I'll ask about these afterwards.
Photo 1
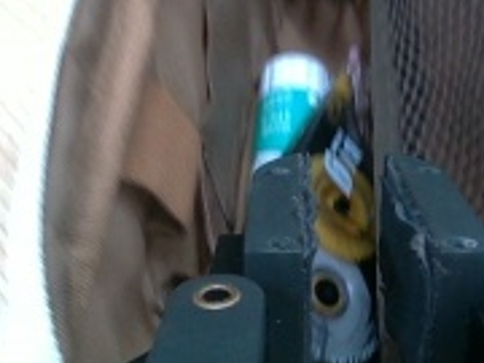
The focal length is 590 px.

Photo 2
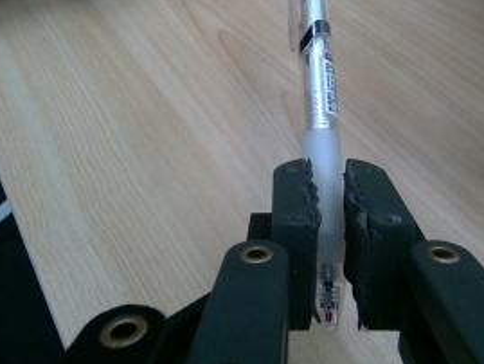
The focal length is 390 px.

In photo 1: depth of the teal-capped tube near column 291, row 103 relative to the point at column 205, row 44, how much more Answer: 33mm.
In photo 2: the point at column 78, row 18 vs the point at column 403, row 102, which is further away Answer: The point at column 78, row 18.
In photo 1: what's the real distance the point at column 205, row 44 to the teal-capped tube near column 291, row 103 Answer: 44mm.
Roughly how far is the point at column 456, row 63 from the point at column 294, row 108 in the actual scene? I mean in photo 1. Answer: 58mm.
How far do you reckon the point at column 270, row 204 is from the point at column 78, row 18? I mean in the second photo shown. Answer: 173mm.
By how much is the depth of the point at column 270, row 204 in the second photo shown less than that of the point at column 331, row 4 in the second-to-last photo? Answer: 79mm.
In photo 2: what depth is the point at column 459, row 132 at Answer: 162mm.
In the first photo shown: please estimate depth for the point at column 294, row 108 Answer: 188mm.
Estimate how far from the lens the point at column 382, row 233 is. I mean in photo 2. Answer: 73mm.
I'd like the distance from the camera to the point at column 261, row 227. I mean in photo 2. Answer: 86mm.
